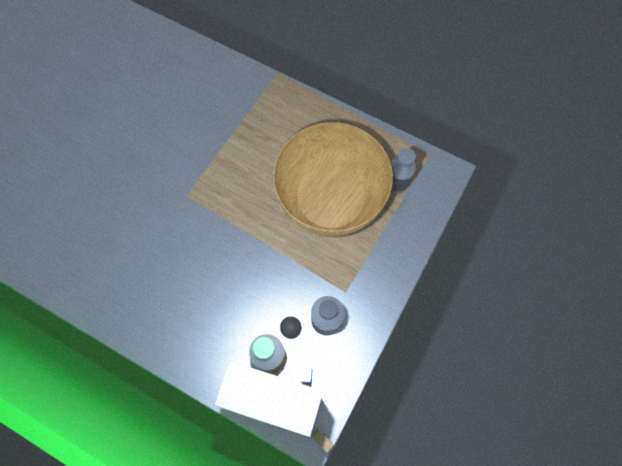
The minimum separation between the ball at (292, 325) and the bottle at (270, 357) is 0.013 m.
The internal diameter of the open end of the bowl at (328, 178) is 0.203 m.
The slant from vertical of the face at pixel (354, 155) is 31 degrees.
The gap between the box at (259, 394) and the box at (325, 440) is 0.006 m.
